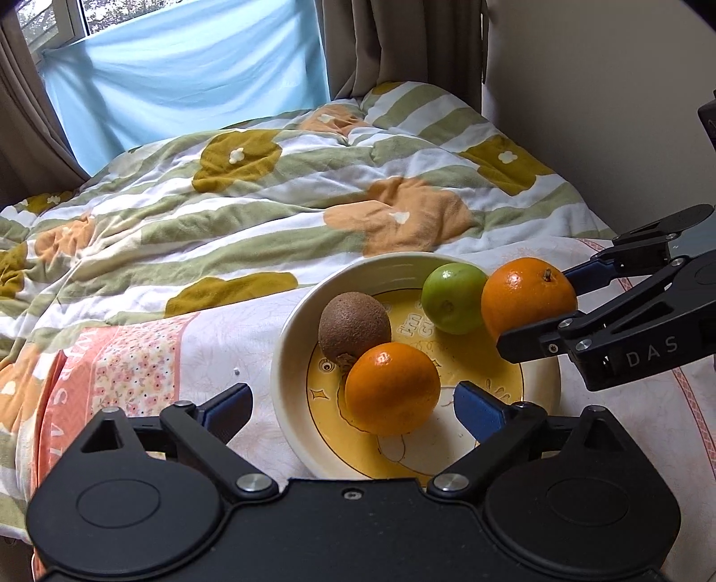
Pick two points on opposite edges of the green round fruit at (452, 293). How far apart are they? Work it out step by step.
Real size: about 5.3 cm
Edges: (449, 333), (456, 263)
Apparent size = sqrt((456 - 449)^2 + (333 - 263)^2) = 70 px
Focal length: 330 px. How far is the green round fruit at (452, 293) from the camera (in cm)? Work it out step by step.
Distance from the camera = focal length * real size / apparent size = 330 * 5.3 / 70 = 25.0 cm
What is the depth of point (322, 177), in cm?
69.7
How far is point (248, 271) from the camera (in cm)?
58.7
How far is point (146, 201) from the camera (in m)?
0.76
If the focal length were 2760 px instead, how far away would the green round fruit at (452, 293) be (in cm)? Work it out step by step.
Distance from the camera = focal length * real size / apparent size = 2760 * 5.3 / 70 = 209.0 cm
